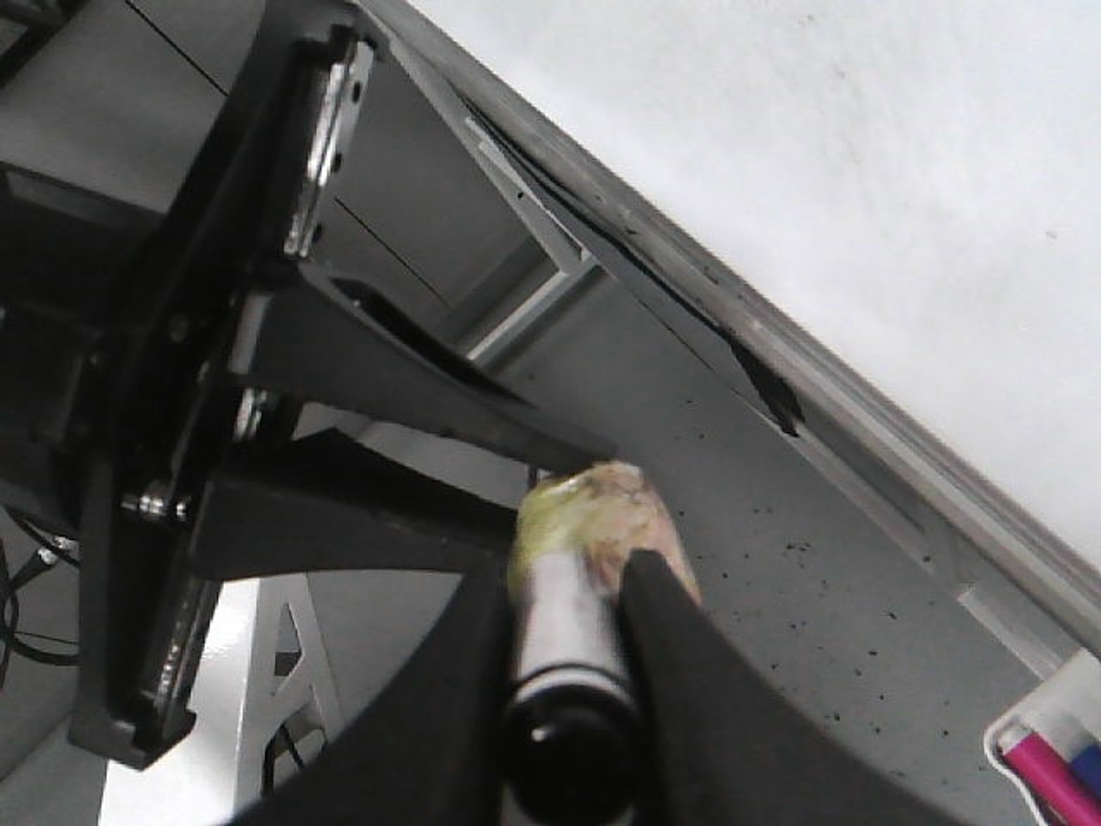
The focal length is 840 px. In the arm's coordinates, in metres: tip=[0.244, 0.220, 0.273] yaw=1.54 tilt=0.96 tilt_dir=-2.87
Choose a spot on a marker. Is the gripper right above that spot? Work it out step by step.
Marker: pixel (1029, 756)
Where the gripper would land: (562, 624)
Gap right in the image ≈ 0.075 m
Gap up in the image ≈ 0.013 m (measured parallel to the ground, though from here the point appears below the landing spot)
Image right, in the arm's axes = (cos(yaw), sin(yaw)) = (cos(1.54), sin(1.54)) = (0.031, 1.000)
Image up, in the arm's axes = (-sin(yaw), cos(yaw)) = (-1.000, 0.031)
Move = gap right · image right + gap up · image up = 0.075 · (0.031, 1.000) + 0.013 · (-1.000, 0.031) = (-0.011, 0.075) m
New position = tip + move = (0.244, 0.220) + (-0.011, 0.075) = (0.233, 0.295) m
Length of the move = √((-0.011)² + 0.075²) = 0.076 m
Lined up (within 0.02 m)? 0.076 ≥ 0.02, so no
